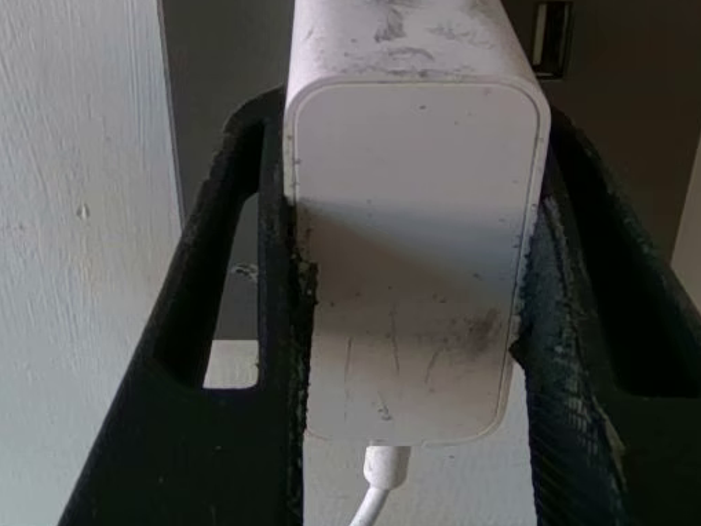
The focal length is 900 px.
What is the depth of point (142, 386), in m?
0.08
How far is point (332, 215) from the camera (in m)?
0.10
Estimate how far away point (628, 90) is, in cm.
14.8
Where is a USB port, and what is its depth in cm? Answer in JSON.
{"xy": [551, 29], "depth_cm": 14.2}
